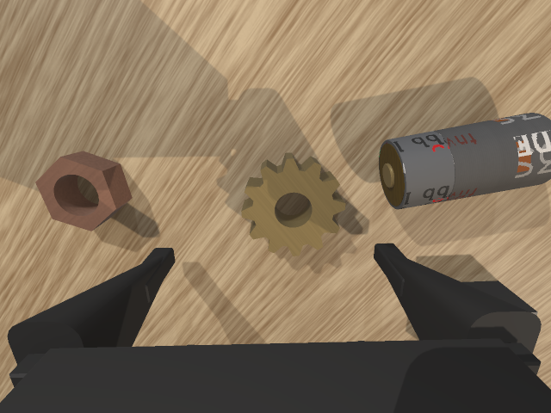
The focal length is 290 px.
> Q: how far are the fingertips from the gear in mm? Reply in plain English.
About 17 millimeters straight-line.
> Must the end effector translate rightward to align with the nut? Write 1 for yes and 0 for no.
0
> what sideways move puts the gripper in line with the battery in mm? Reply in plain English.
It comes to 61 millimeters right.
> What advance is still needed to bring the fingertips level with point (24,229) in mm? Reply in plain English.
10 millimeters ahead.
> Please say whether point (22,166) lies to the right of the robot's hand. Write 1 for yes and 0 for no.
0
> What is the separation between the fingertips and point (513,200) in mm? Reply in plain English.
105 millimeters from the fingertips.
